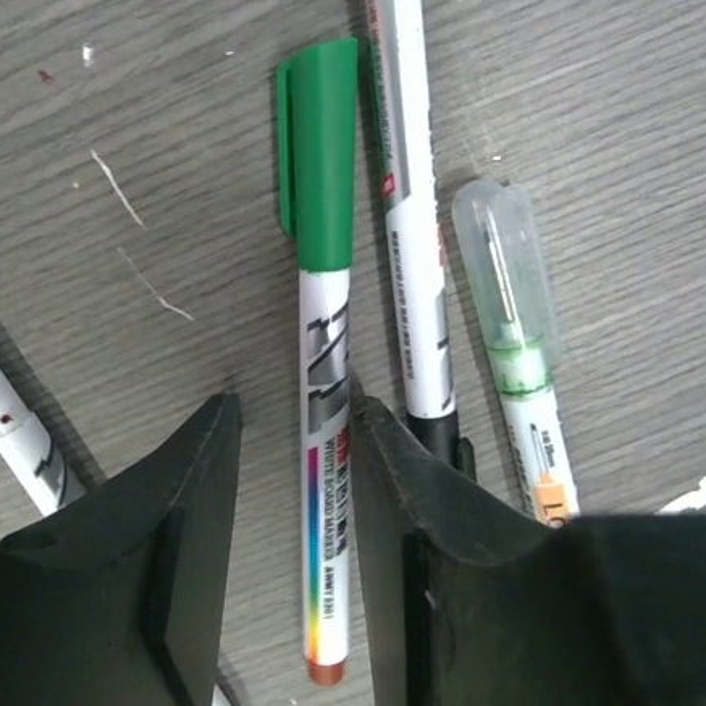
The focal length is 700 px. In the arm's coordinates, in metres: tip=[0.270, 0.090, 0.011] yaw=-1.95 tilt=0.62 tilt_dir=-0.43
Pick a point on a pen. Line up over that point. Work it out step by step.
Pen: at (315, 76)
Where the gripper would land: (291, 411)
Offset right in the picture ≈ 0.005 m
Offset up in the picture ≈ 0.066 m
Picture right, in the arm's axes = (cos(yaw), sin(yaw)) = (cos(-1.95), sin(-1.95)) = (-0.370, -0.929)
Picture up, in the arm's axes = (-sin(yaw), cos(yaw)) = (0.929, -0.370)
Move = offset right · picture right + offset up · picture up = 0.005 · (-0.370, -0.929) + 0.066 · (0.929, -0.370) = (0.059, -0.029) m
Target = tip + move = (0.270, 0.090) + (0.059, -0.029) = (0.329, 0.061) m
Distance to move = √(0.059² + (-0.029)²) = 0.066 m
Lined up before the move (within 0.02 m)? 0.066 ≥ 0.02, so no
